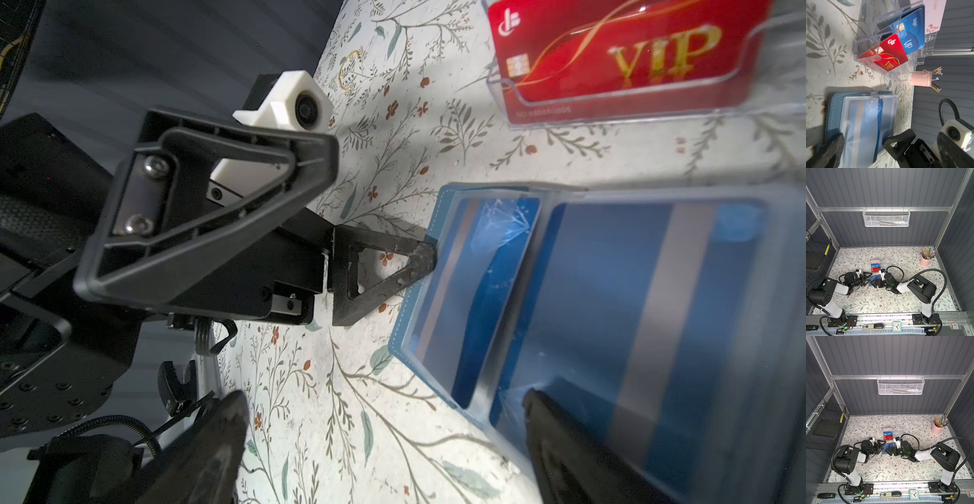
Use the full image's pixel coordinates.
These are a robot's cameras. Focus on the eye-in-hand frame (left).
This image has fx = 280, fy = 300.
**To aim at the credit cards located at (611,296), must I shift up or down in what my camera sees?**
up

**Tell me whether the credit cards located at (611,296) sits left of the fingers. Answer yes or no.**
no

